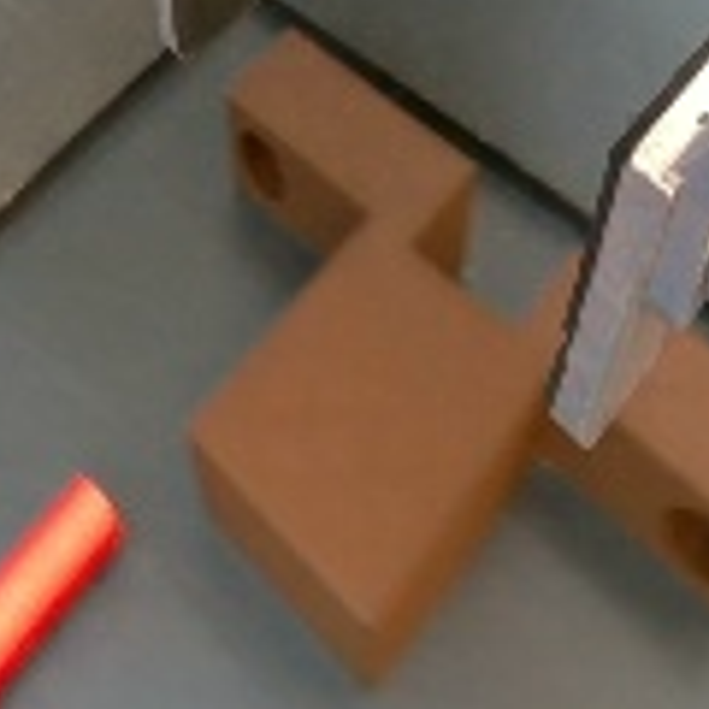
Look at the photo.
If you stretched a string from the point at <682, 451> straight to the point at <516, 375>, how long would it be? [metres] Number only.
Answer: 0.041
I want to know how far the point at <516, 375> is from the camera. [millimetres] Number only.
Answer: 230
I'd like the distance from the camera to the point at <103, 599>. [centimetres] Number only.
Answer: 23.5
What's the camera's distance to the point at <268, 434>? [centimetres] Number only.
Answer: 22.2
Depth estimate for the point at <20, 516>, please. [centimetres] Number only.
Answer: 24.7
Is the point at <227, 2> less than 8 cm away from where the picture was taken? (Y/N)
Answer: N
